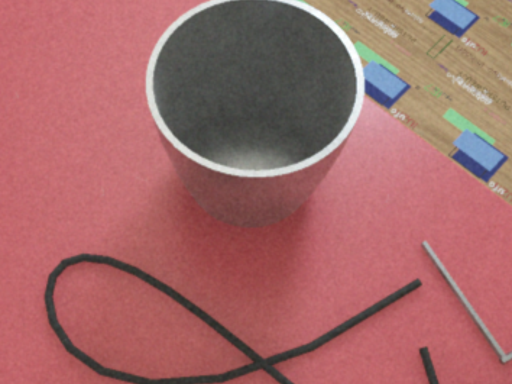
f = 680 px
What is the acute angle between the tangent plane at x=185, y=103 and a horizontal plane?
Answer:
Roughly 80 deg
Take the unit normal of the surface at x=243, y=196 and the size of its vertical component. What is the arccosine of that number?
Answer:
Roughly 84 deg
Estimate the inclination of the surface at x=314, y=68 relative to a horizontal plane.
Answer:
Roughly 82 deg
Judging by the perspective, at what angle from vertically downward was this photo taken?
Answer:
Roughly 26 deg
